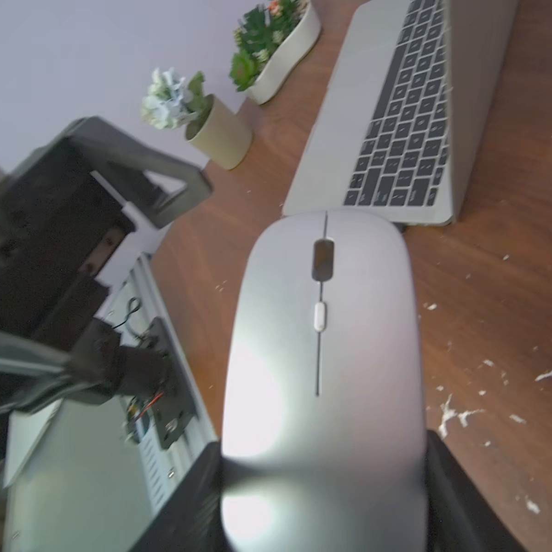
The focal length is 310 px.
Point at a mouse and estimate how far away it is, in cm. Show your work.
Location: (322, 443)
Opposite edges: (226, 380), (422, 380)
Size in pixels = 422 − 226 = 196 px
Actual size ≈ 5.2 cm
Depth = focal length × actual size ÷ size in pixels = 310 × 5.2 ÷ 196 = 8.2 cm
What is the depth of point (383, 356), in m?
0.081
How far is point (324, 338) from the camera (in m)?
0.084
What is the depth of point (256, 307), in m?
0.091
